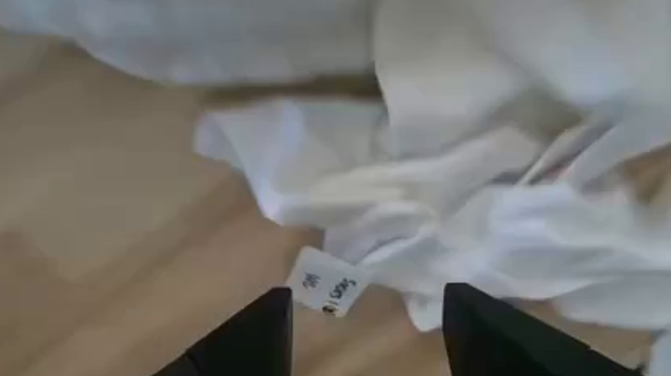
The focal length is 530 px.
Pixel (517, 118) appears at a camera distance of 22.5 cm.
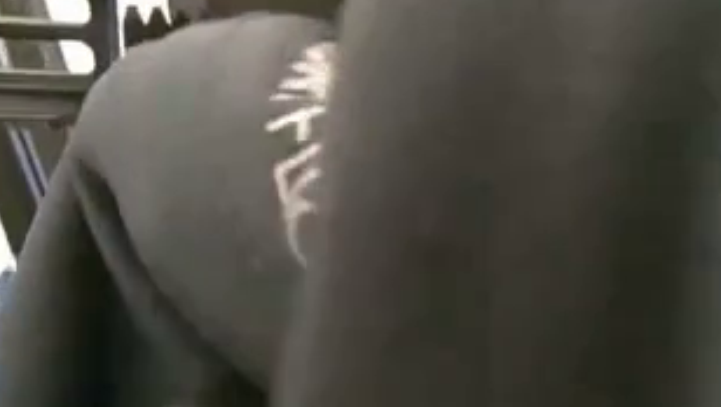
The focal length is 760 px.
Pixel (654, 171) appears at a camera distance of 5.0 cm.
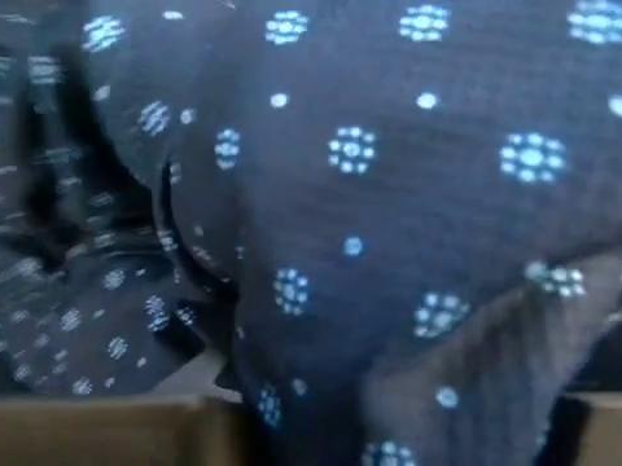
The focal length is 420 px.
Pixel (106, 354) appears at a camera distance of 14.5 cm.
